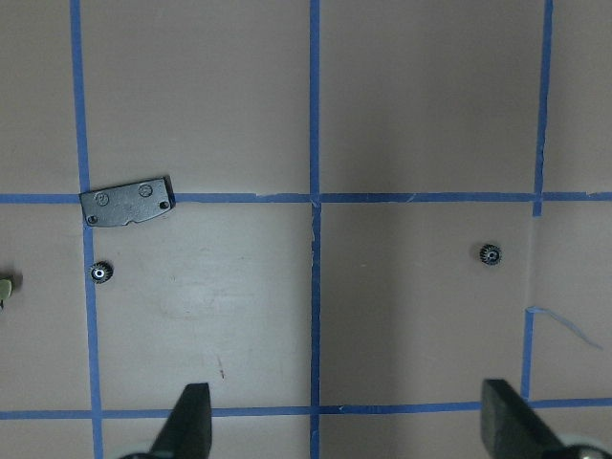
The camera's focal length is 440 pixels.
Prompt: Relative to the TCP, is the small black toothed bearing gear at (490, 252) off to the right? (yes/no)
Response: Yes

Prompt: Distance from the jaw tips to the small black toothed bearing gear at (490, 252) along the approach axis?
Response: 32.4 cm

